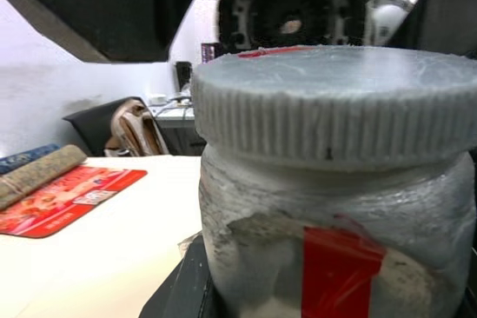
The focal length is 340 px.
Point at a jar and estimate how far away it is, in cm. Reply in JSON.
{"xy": [336, 186], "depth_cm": 5.2}
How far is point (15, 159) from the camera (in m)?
0.748
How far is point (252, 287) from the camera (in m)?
0.060
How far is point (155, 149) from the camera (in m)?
1.125
